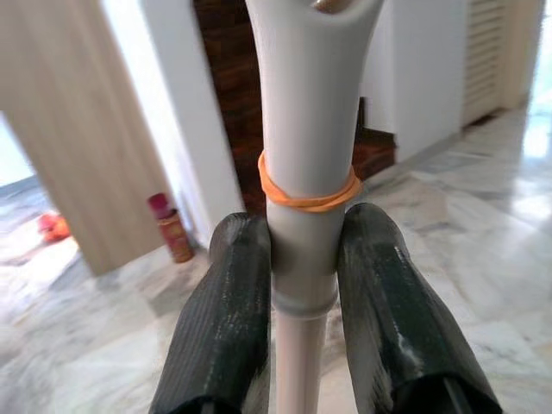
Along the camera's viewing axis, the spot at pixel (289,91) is 67 millimeters out.
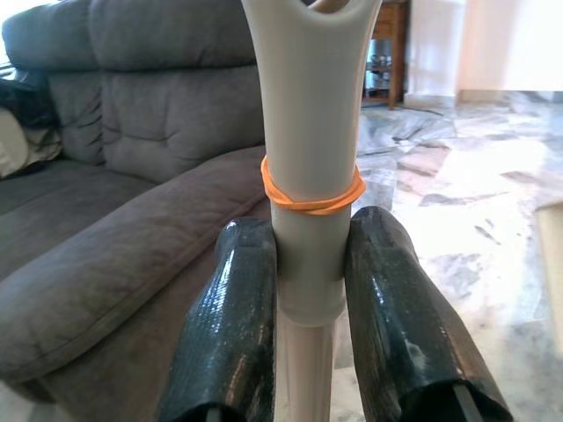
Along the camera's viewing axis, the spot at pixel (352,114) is 73 millimeters out.
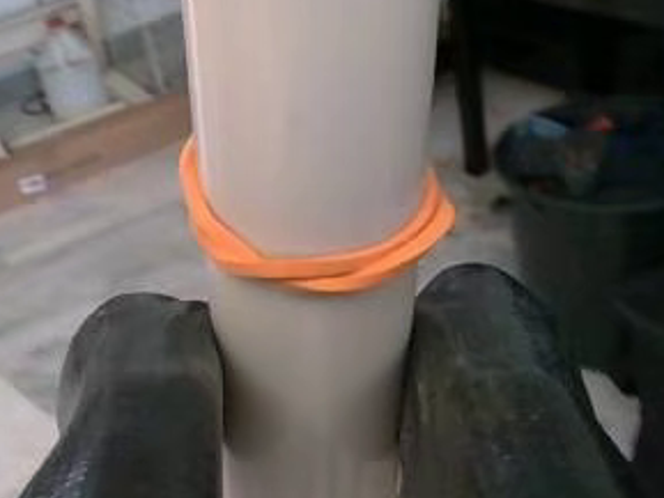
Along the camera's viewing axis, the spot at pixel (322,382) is 88 millimeters out.
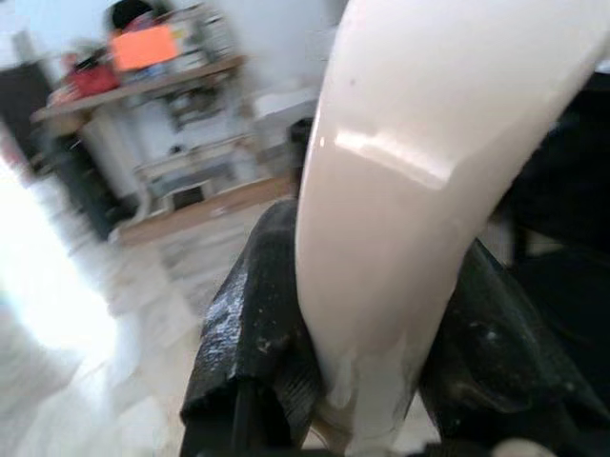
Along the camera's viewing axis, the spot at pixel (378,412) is 71 millimeters out.
